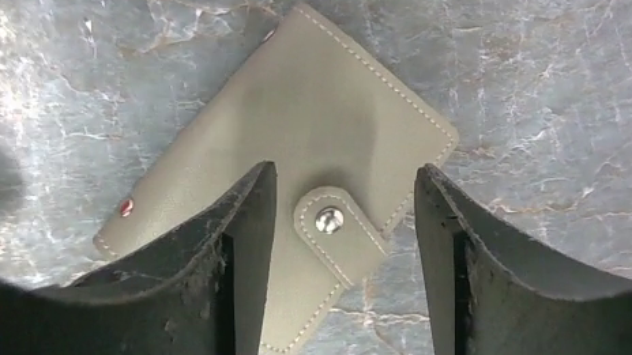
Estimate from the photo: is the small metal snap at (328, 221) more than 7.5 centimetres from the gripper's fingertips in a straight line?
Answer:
No
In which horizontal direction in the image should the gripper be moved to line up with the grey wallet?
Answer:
left
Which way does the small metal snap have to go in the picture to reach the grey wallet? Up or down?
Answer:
up
